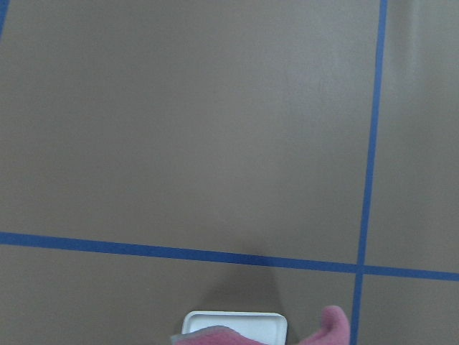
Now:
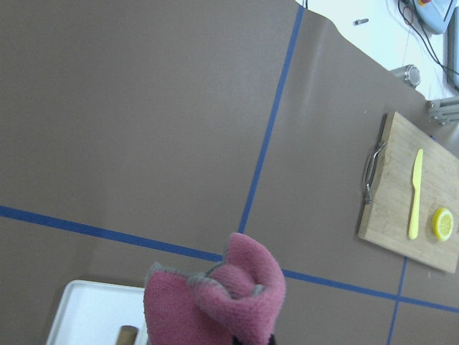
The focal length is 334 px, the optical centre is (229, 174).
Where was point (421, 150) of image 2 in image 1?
out of view
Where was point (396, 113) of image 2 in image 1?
out of view
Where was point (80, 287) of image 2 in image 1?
[200, 318]
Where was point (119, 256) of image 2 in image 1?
[233, 280]
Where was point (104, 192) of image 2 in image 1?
[205, 211]
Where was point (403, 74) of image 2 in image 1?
out of view
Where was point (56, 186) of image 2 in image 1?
[155, 211]
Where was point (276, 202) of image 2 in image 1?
[400, 191]
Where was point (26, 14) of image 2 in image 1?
[96, 35]
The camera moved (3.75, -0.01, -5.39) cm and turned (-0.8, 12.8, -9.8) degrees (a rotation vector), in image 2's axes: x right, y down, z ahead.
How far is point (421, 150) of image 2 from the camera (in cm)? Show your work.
Same point in image 1: out of view, so can't triangulate
Estimated depth ≈ 65.5 cm
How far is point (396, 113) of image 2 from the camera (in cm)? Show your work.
Same point in image 1: out of view, so can't triangulate
Estimated depth ≈ 61.7 cm
